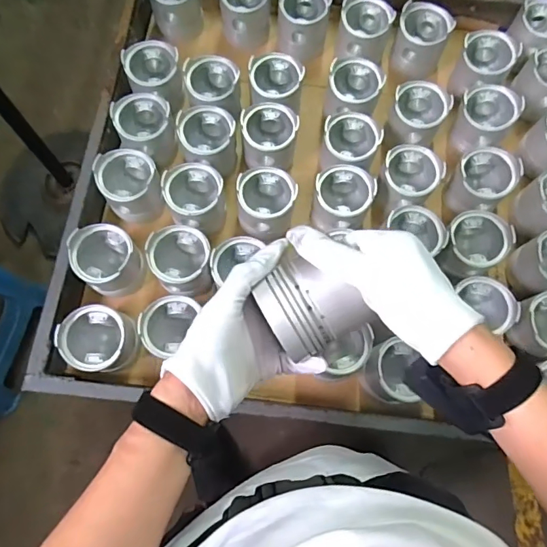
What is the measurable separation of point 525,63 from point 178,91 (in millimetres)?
562

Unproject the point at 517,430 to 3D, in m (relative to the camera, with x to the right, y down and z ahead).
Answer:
(0.167, 0.107, 0.321)

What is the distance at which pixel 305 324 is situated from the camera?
376mm

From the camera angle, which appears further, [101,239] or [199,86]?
[199,86]

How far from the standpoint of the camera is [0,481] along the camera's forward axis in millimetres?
1242

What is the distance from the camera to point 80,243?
66.5cm

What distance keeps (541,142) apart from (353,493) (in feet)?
2.05

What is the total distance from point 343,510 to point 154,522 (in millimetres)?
130

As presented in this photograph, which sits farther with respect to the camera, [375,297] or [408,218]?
[408,218]

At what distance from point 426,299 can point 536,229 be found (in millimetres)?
474

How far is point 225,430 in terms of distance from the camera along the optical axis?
1194 millimetres

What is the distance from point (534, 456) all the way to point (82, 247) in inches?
23.31

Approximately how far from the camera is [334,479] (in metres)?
0.37

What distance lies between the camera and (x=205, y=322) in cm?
36.9

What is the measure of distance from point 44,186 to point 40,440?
0.70m

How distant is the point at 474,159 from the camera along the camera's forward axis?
70.6 cm

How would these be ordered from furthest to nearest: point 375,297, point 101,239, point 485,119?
point 485,119, point 101,239, point 375,297

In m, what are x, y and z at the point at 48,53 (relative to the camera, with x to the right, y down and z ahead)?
(-0.714, -0.695, 1.487)

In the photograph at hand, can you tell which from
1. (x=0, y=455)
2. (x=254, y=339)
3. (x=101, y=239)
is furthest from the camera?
(x=0, y=455)

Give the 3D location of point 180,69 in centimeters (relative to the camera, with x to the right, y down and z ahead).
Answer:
(-14.4, -31.6, 72.7)

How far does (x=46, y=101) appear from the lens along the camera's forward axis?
1512mm

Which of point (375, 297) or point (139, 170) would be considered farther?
point (139, 170)

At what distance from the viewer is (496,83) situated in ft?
2.43
